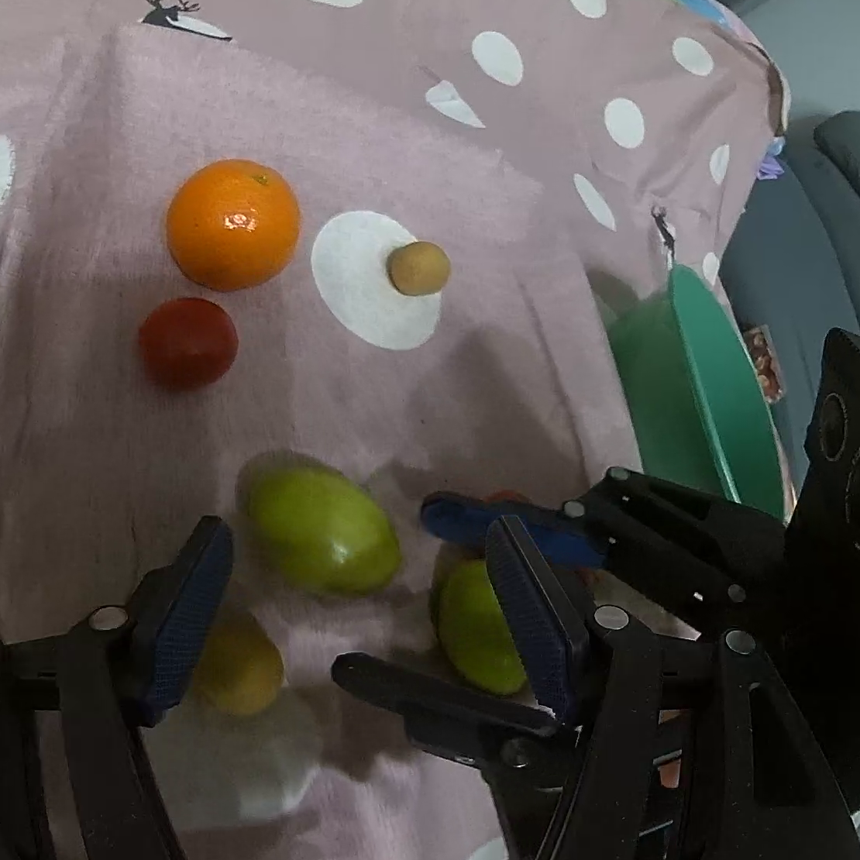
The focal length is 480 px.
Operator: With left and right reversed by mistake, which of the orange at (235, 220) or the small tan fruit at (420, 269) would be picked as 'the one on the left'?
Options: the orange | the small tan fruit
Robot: the small tan fruit
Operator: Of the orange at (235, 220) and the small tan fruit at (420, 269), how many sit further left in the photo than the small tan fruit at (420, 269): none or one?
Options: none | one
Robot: one
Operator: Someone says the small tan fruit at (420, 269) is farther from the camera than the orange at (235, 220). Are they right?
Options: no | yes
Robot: yes
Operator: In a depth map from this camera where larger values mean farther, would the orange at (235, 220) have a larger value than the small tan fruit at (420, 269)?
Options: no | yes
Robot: no
